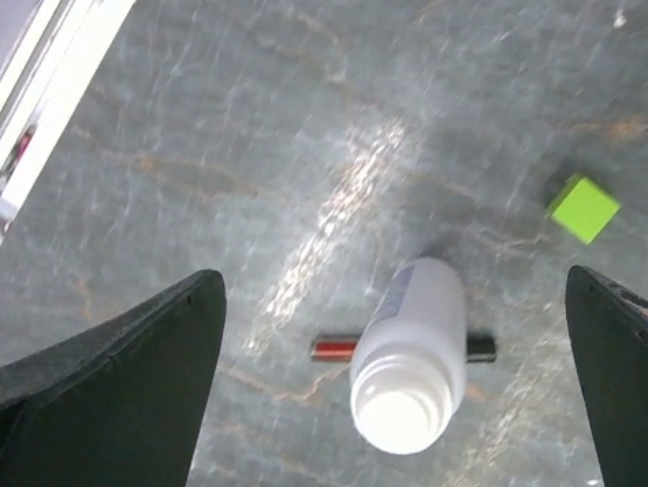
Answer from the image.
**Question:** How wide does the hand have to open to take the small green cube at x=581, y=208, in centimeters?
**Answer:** 2.7

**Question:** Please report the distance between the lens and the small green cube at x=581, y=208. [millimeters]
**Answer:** 297

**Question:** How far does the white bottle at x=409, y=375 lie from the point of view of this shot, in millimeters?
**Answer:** 186

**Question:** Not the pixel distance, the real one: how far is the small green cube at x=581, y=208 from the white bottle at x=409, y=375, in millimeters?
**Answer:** 151

